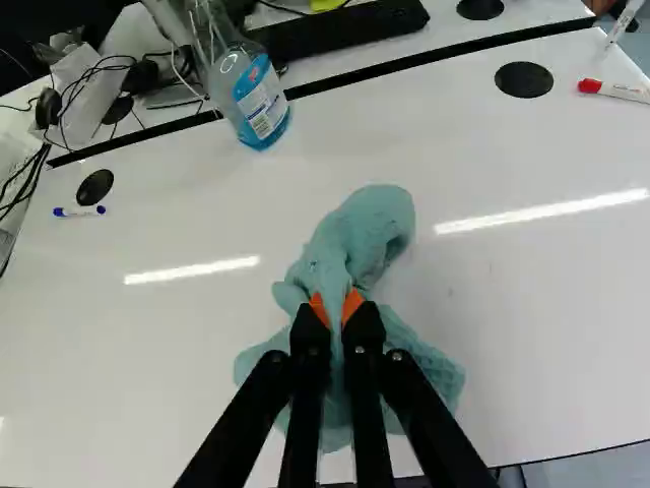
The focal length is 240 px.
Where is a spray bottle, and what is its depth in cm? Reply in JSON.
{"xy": [262, 97], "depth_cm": 37.8}
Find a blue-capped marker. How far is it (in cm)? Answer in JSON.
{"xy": [80, 212], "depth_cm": 46.2}
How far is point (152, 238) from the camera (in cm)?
41.5
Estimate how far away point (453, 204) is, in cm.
34.2
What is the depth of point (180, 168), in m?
0.46
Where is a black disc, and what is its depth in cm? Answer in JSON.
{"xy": [523, 80], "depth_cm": 39.6}
